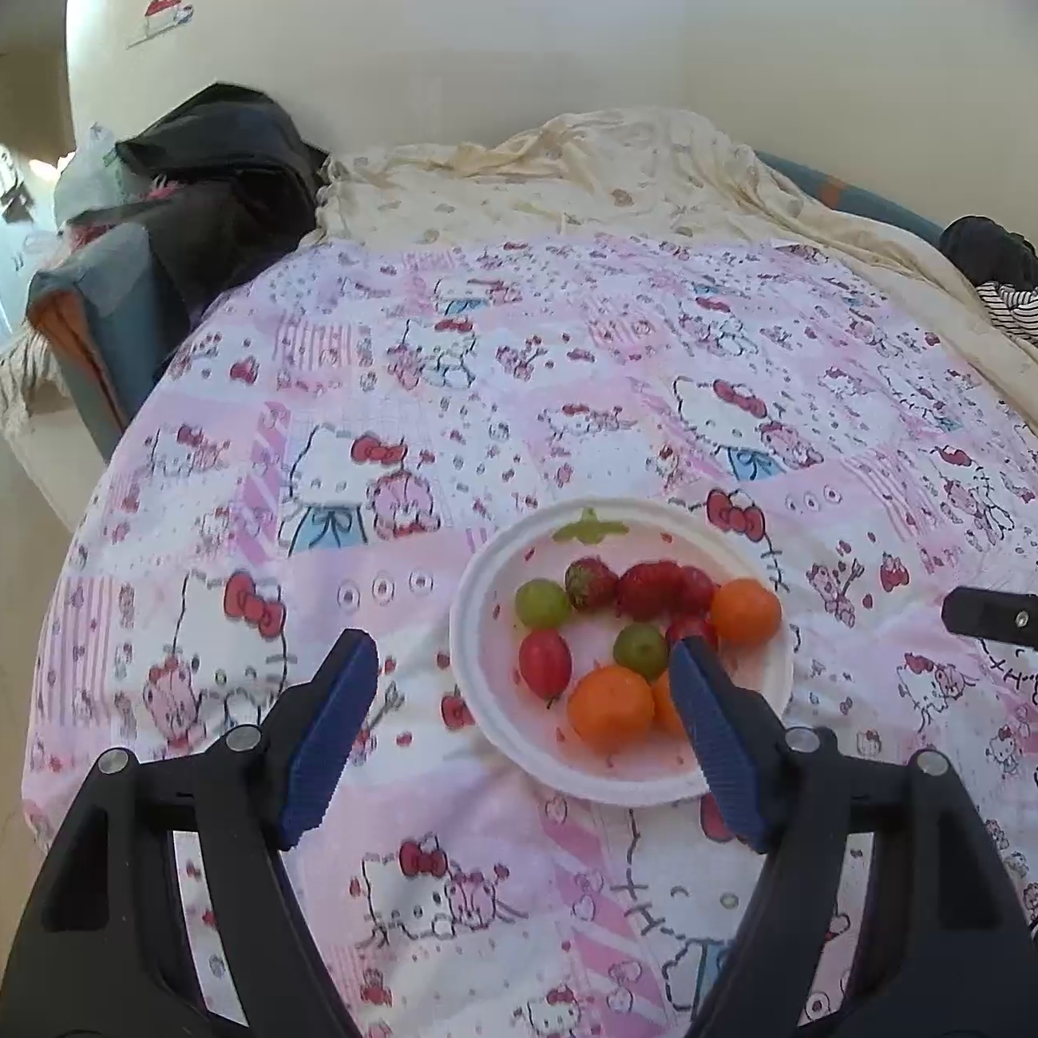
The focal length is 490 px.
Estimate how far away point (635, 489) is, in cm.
34.2
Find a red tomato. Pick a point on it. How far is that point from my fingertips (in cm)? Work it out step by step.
Where the fingertips would meet: pixel (521, 640), depth ≈ 13.1 cm
Red tomato: pixel (542, 654), depth ≈ 25.2 cm
Ahead = object depth - fingertip depth = 25.2 - 13.1 = 12.1 cm
Right of the fingertips ≈ 1.1 cm
Down from the fingertips ≈ 4.0 cm
Distance = √(ahead² + right² + down²) = √(12.1² + 1.1² + 4.0²) = 12.8 cm
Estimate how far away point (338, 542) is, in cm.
29.0
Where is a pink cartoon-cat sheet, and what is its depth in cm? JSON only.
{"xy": [360, 412], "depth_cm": 38.9}
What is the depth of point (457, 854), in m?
0.18
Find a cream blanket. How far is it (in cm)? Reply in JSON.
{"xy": [627, 171], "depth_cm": 106.9}
